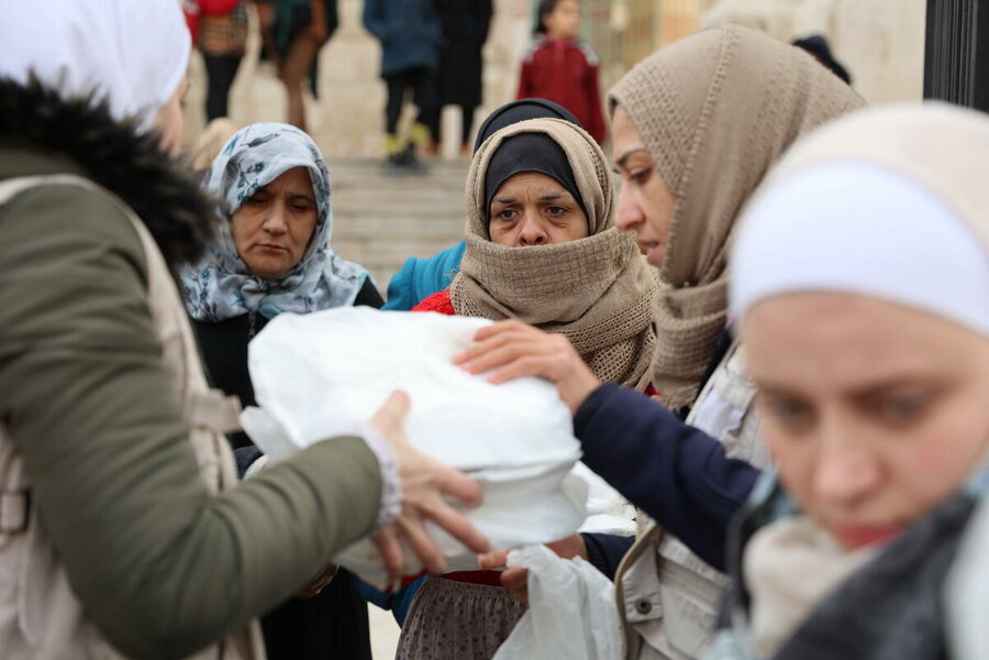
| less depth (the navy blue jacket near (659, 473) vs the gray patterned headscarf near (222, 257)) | the navy blue jacket |
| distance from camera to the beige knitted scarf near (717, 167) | 1.79 m |
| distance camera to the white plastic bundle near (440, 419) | 1.64 m |
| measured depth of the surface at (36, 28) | 1.57 m |
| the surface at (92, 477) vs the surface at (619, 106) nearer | the surface at (92, 477) |
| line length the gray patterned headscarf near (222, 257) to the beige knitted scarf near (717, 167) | 1.08 m |
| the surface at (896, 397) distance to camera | 1.23 m |
